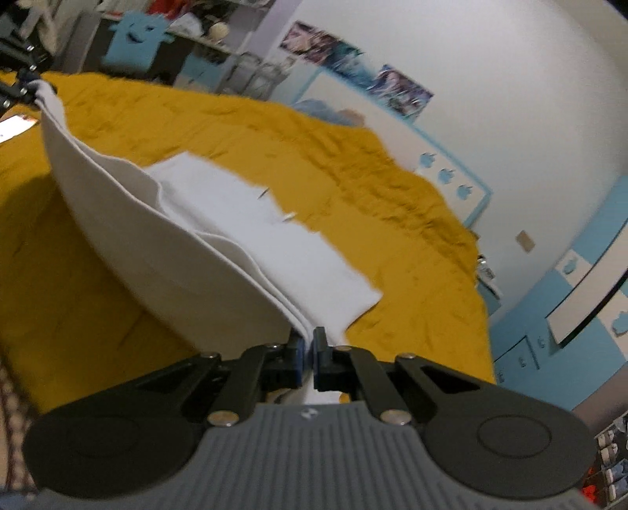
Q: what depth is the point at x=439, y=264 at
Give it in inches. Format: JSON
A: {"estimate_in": 44.5}
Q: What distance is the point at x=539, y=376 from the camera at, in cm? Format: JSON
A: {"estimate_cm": 125.6}
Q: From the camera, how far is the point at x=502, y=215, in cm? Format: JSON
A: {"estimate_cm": 186.3}
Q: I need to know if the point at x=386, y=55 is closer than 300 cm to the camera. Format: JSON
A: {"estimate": true}
